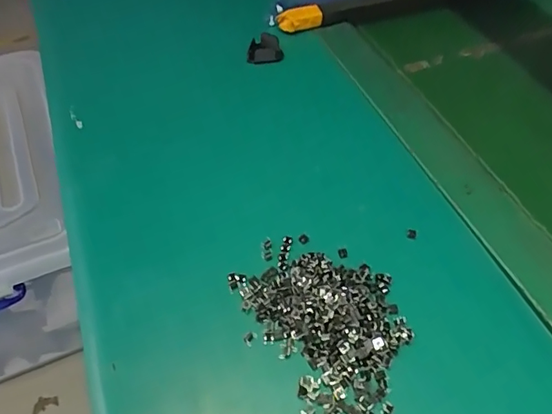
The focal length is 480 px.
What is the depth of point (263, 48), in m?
0.526
